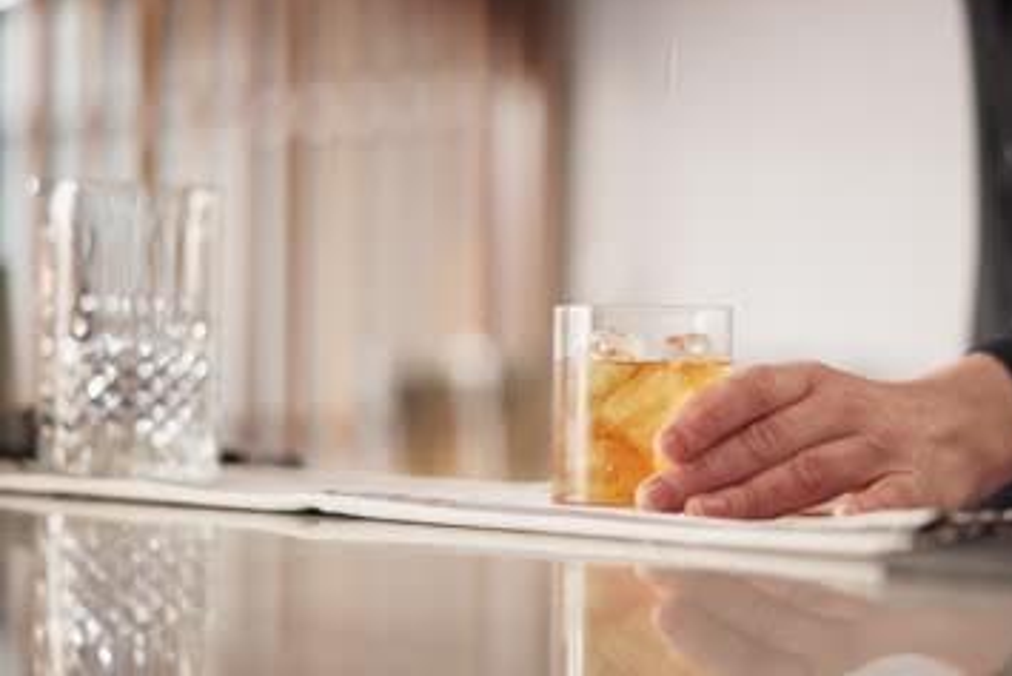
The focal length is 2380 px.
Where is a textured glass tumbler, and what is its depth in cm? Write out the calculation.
Position in the image: (129, 332)
Edge pixels: (126, 183), (132, 474)
Span in the image = √((132 - 126)² + (474 - 183)²) = 291 px
Real span ≈ 14.5 cm
Depth = focal length · real span / span in the image = 2380 · 14.5 / 291 = 118.6 cm
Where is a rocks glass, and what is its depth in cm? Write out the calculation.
Position in the image: (625, 392)
Edge pixels: (557, 500), (679, 309)
Span in the image = √((679 - 557)² + (500 - 309)²) = 227 px
Real span ≈ 10.0 cm
Depth = focal length · real span / span in the image = 2380 · 10.0 / 227 = 104.8 cm
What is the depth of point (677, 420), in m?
1.021
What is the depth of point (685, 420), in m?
1.021
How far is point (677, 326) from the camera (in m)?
1.054
